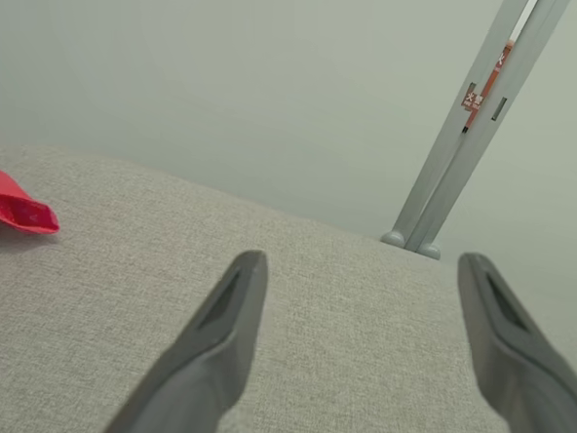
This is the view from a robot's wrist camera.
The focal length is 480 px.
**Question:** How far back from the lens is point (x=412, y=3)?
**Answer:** 0.613 m

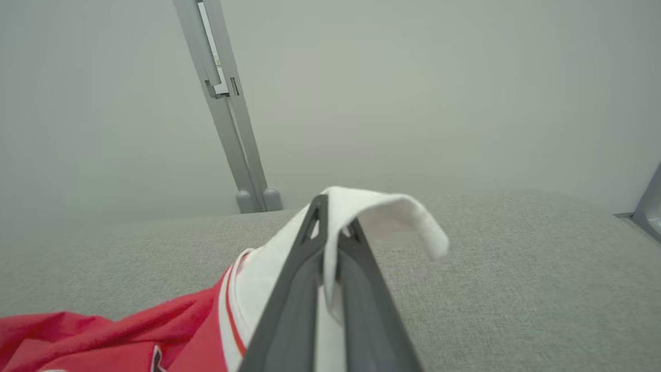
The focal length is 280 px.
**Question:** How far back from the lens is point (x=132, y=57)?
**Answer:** 0.518 m

